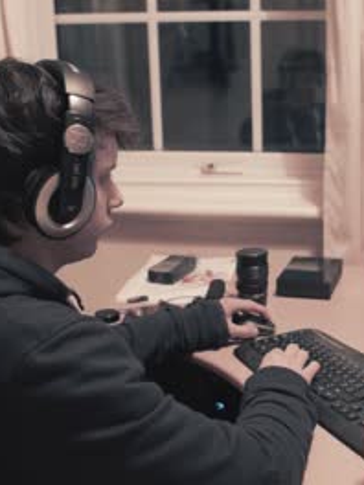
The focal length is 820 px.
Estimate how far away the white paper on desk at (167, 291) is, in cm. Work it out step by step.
Endpoints: (124, 284), (234, 286)
Physical span ≈ 25.3 cm
Apparent span = √((234 - 124)² + (286 - 284)²) = 110 px
Depth = focal length × physical span / apparent span = 820 × 25.3 / 110 = 188.6 cm
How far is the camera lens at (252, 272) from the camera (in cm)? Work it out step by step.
Endpoints: (256, 247), (256, 302)
Physical span ≈ 12.0 cm
Apparent span = 302 - 247 = 55 px
Depth = focal length × physical span / apparent span = 820 × 12.0 / 55 = 178.9 cm
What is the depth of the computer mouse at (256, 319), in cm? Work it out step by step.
Endpoints: (234, 312), (274, 332)
Physical span ≈ 8.8 cm
Apparent span = √((274 - 234)² + (332 - 312)²) = 45 px
Depth = focal length × physical span / apparent span = 820 × 8.8 / 45 = 160.4 cm
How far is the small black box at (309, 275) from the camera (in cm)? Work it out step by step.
Endpoints: (278, 275), (339, 280)
Physical span ≈ 13.7 cm
Apparent span = √((339 - 278)² + (280 - 275)²) = 61 px
Depth = focal length × physical span / apparent span = 820 × 13.7 / 61 = 184.2 cm
